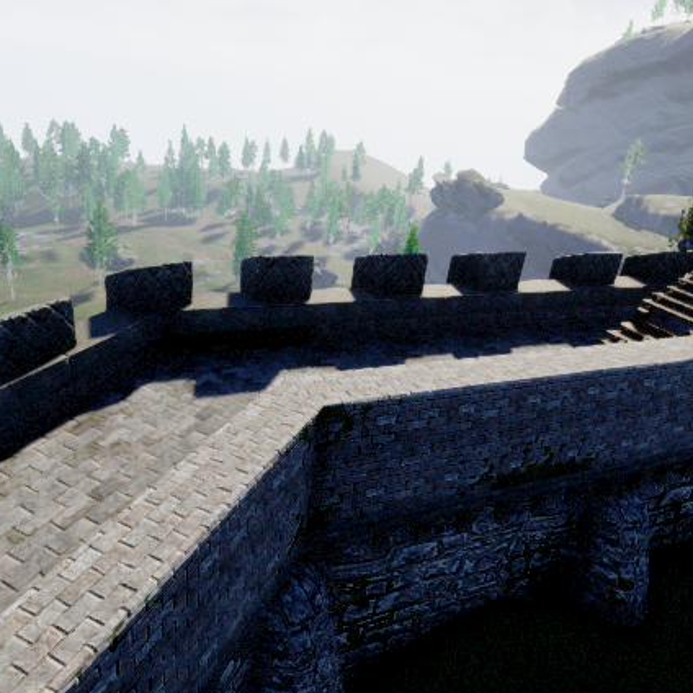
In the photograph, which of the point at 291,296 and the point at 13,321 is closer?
the point at 13,321

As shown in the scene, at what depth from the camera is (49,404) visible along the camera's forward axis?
8436mm

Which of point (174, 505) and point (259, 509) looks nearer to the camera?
point (174, 505)

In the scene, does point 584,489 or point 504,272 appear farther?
point 504,272

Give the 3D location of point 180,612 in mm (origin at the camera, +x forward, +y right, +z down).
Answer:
(5567, -1737, 2745)

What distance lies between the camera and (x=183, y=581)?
5447mm

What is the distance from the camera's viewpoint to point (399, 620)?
1229 centimetres

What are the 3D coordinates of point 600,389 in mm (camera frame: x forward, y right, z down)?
(10605, 4988, 827)

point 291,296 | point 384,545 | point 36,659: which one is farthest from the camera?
point 291,296

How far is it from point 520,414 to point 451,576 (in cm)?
465

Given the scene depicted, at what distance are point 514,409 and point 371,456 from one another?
2.88 m

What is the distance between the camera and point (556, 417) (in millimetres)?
10455

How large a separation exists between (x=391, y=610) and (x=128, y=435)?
23.6 ft

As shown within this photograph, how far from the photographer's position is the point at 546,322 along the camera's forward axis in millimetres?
15017

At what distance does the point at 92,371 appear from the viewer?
359 inches

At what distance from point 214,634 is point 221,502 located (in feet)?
5.94

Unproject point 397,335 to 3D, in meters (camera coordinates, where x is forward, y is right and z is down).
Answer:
(13.17, 1.26, -0.29)

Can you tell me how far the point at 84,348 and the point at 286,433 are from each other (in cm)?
410

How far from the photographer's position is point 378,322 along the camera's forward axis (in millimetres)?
12762

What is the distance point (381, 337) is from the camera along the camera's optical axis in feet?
42.6

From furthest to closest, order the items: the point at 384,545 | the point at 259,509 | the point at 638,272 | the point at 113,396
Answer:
the point at 638,272
the point at 384,545
the point at 113,396
the point at 259,509

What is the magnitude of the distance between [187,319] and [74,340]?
2.49 metres

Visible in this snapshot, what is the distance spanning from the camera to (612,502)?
1297 cm
